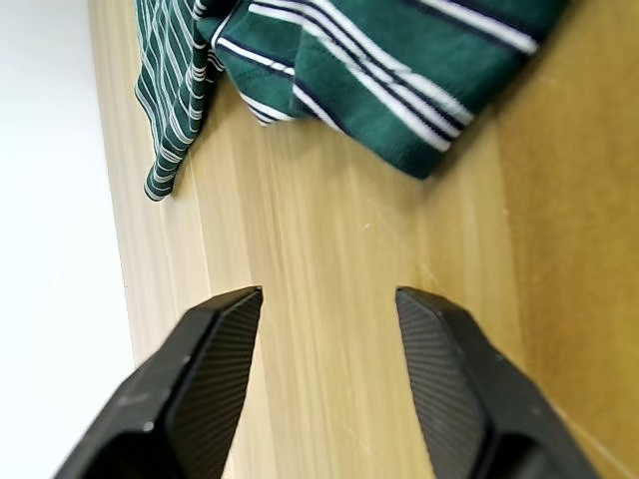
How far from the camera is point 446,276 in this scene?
0.323 ft

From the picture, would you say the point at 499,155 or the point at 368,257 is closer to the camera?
the point at 499,155

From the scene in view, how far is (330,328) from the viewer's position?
0.148m

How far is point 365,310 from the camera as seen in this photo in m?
0.129

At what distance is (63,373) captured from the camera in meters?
0.518

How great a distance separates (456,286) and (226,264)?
0.178 meters

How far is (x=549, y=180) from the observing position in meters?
0.073

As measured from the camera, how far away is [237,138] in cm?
19.1

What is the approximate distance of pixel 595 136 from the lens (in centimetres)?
6.5

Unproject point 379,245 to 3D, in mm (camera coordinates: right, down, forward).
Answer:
(22, -5, 117)

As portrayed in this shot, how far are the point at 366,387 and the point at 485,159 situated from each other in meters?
0.103

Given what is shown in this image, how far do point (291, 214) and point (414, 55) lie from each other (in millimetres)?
96

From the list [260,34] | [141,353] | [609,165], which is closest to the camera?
[609,165]

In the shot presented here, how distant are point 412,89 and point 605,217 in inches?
2.13

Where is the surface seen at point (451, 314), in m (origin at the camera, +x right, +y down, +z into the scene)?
(0.031, 0.013, 0.073)

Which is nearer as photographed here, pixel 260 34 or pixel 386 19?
pixel 386 19

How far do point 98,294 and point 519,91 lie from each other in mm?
682

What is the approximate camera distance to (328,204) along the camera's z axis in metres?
0.136

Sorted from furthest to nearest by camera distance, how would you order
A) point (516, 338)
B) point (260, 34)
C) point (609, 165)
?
point (260, 34), point (516, 338), point (609, 165)

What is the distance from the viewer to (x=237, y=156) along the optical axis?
0.640ft

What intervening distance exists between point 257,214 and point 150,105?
0.204 m

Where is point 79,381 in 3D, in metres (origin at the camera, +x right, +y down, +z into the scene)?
(-0.431, 0.215, 0.530)

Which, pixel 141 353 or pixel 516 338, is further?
pixel 141 353
